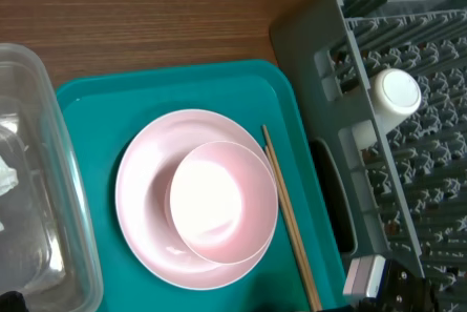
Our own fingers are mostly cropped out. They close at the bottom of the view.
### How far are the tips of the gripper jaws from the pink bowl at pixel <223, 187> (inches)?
11.3 inches, roughly.

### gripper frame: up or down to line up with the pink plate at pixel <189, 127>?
You'd move down.

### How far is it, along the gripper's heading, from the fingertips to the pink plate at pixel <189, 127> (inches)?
About 11.3 inches along the axis.

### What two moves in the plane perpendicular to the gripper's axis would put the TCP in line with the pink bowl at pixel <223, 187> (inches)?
It's 1.3 inches right and 3.6 inches down.

